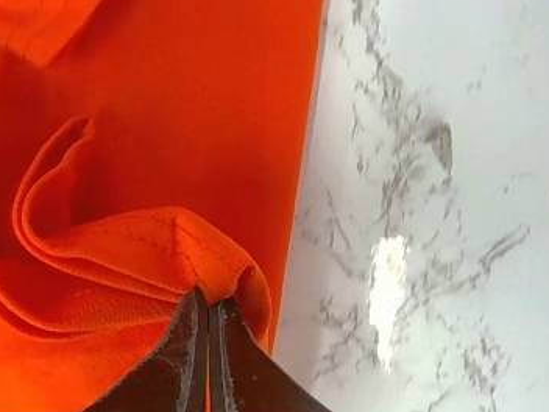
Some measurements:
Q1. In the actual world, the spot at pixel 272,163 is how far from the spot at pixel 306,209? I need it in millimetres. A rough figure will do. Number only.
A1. 22

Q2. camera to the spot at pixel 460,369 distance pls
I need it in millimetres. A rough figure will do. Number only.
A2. 212

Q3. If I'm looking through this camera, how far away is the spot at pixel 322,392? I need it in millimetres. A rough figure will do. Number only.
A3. 215

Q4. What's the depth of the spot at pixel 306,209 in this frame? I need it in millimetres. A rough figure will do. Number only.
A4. 208

